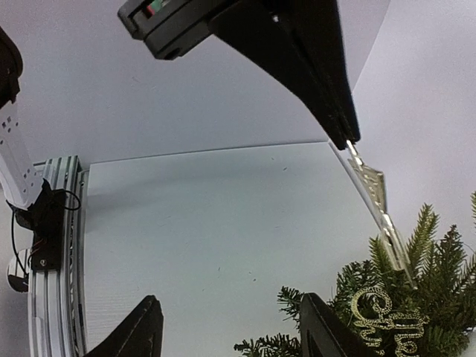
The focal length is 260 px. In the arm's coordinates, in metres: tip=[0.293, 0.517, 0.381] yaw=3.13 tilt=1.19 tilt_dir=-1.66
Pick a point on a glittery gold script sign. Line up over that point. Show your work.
Glittery gold script sign: at (412, 323)
Spot straight below the gripper: (195, 351)
Offset right in the image: about 0.140 m
Offset up in the image: about -0.015 m (measured parallel to the ground, though from here the point appears above the landing spot)
Image right, in the arm's axes = (cos(yaw), sin(yaw)) = (cos(3.13), sin(3.13)) = (-1.000, 0.012)
Image up, in the arm's axes = (-sin(yaw), cos(yaw)) = (-0.012, -1.000)
Move = offset right * image right + offset up * image up = 0.140 * (-1.000, 0.012) + (-0.015) * (-0.012, -1.000) = (-0.140, 0.017) m
Target = tip + move = (0.293, 0.517) + (-0.140, 0.017) = (0.153, 0.534) m
Length of the move = sqrt((-0.140)^2 + 0.017^2) = 0.141 m
Lined up already (within 0.02 m)? 0.141 >= 0.02, so no
